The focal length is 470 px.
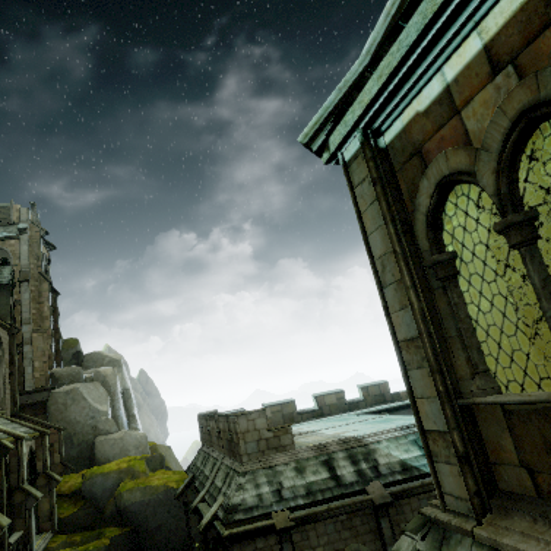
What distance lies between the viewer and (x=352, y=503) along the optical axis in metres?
18.0

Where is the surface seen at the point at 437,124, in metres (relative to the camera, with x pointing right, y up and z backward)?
(1.42, 1.35, -4.22)

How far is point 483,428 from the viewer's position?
14.3 ft

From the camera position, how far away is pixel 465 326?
437 centimetres

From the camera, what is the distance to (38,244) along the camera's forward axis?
132ft

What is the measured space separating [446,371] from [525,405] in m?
0.77

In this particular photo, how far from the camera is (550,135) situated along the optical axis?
3.41 metres

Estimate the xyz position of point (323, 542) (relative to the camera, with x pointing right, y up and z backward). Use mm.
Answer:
(1589, -9349, -17598)

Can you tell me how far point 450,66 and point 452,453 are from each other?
340 cm

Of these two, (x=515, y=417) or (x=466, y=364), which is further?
(x=466, y=364)

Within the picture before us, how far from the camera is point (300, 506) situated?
17.8 m

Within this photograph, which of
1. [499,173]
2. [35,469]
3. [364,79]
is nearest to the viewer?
[499,173]

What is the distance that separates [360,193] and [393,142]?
70 centimetres

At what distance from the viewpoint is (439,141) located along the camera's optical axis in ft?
13.9

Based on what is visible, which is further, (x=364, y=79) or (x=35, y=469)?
(x=35, y=469)

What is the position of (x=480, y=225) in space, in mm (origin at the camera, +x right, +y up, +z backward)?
(2240, 580, -5427)

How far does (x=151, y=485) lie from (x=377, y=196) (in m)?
28.7

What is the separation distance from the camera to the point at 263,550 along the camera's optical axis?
17101mm

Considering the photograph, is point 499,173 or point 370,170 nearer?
point 499,173

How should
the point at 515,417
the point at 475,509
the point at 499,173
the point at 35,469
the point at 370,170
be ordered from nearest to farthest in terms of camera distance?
the point at 499,173, the point at 515,417, the point at 475,509, the point at 370,170, the point at 35,469

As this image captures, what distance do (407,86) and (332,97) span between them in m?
1.39

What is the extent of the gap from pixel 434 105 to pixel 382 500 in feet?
55.8

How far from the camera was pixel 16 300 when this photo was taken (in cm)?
3782
